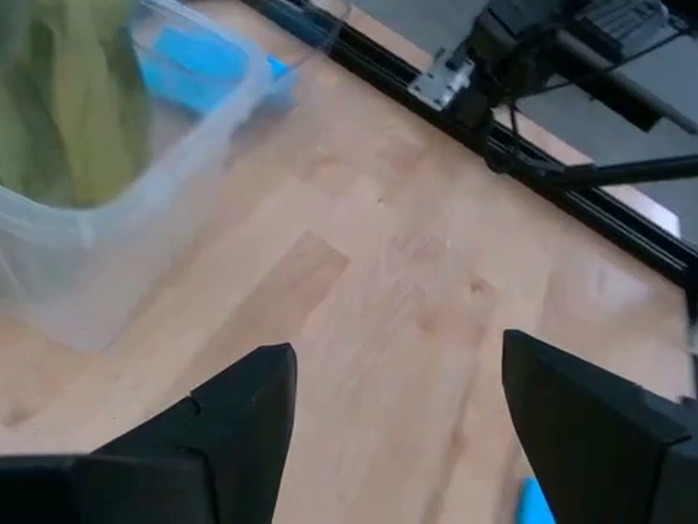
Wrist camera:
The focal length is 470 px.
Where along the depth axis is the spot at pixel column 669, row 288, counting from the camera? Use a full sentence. The estimated depth of the spot at pixel column 669, row 288 from the camera is 23.1in.
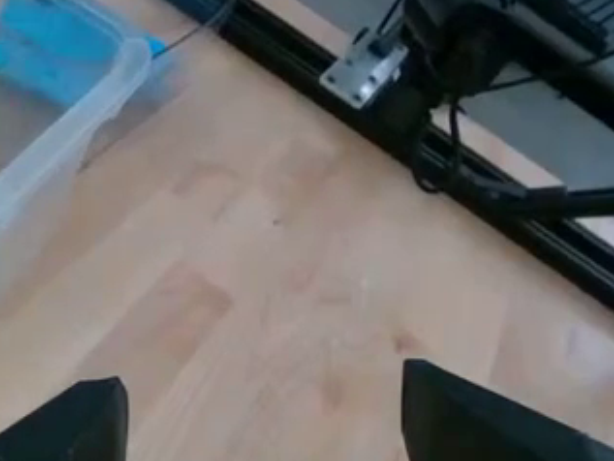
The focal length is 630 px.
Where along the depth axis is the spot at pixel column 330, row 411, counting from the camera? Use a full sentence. The estimated depth of the spot at pixel column 330, row 411 from the camera is 15.7in.
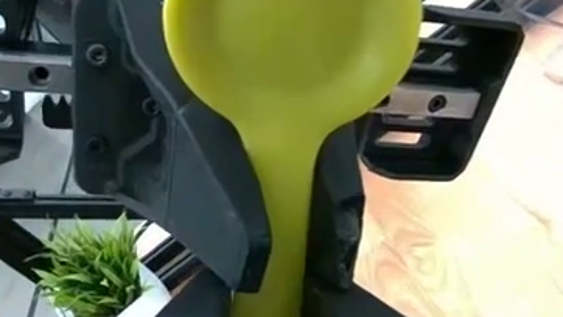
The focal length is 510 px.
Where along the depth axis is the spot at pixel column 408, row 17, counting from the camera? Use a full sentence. The estimated depth of the spot at pixel column 408, row 17 from the camera is 3.6in.
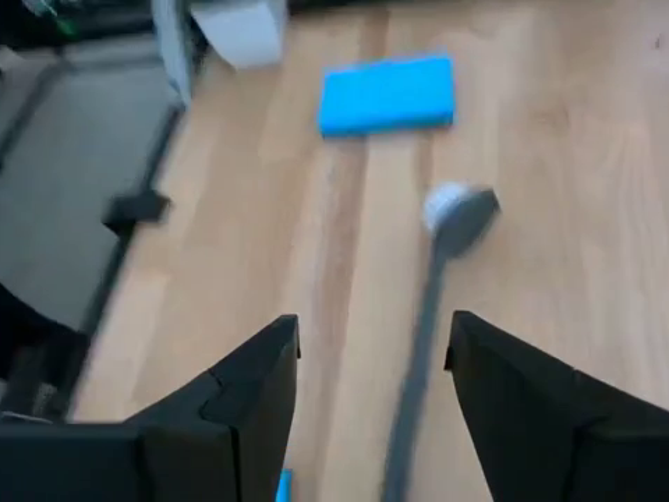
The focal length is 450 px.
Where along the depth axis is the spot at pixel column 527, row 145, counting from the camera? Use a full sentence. The estimated depth of the spot at pixel column 527, row 145 from the camera is 12.5in.
